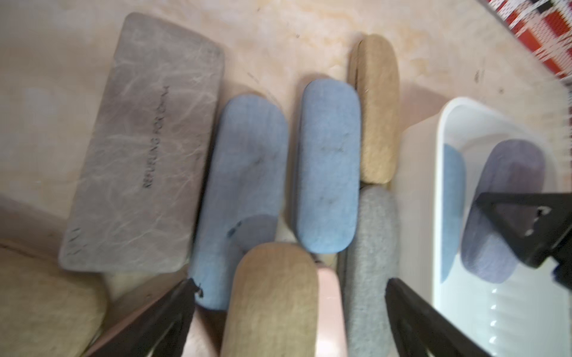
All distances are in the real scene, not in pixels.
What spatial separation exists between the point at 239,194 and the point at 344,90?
0.453 feet

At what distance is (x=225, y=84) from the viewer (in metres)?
0.183

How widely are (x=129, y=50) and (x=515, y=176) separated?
0.381 m

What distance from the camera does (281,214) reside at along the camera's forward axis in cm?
19.3

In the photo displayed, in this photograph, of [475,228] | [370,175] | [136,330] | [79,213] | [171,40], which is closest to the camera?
[136,330]

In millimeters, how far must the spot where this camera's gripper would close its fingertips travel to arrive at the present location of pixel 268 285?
32

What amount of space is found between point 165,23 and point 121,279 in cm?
17.3

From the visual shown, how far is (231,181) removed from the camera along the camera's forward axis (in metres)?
0.145

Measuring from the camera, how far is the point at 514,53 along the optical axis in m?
0.408

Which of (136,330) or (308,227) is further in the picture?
(308,227)

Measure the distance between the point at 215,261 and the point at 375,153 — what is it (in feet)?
0.556

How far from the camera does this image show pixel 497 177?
0.235 meters

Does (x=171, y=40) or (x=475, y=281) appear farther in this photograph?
(x=475, y=281)

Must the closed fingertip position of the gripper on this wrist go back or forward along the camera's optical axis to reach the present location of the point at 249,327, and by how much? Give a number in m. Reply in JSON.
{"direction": "forward", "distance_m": 0.019}

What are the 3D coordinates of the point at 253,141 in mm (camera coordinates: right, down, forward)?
(-26, -25, 155)

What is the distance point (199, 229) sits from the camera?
0.139m

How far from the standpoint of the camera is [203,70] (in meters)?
0.145

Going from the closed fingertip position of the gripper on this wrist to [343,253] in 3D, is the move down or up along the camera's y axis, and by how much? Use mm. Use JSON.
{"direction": "down", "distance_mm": 22}

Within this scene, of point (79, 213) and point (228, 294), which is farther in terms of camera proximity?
point (228, 294)

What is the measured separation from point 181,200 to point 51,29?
14.8 centimetres

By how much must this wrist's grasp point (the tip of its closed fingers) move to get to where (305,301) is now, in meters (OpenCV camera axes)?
(0.011, 0.024, 0.032)

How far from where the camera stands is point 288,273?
12.8cm

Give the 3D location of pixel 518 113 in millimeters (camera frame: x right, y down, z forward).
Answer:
(455, -117, 393)

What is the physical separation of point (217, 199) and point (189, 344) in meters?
0.092

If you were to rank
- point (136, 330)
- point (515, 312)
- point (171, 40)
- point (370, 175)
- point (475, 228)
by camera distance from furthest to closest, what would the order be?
point (515, 312) > point (475, 228) > point (370, 175) > point (171, 40) > point (136, 330)

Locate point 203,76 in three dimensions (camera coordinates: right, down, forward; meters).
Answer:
(-0.061, -0.068, 0.145)

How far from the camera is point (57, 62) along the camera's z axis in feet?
0.463
